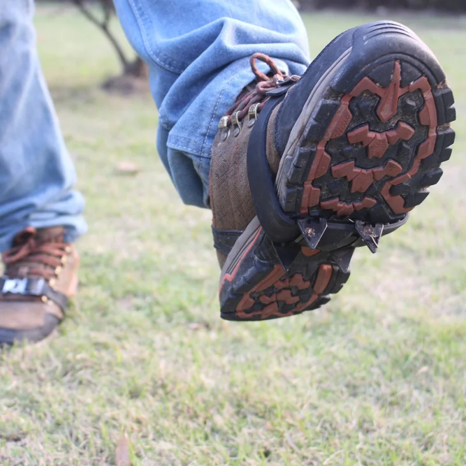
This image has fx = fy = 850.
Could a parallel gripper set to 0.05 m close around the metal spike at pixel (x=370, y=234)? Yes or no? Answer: yes
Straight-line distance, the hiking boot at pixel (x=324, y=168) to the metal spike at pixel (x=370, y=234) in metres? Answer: 0.063
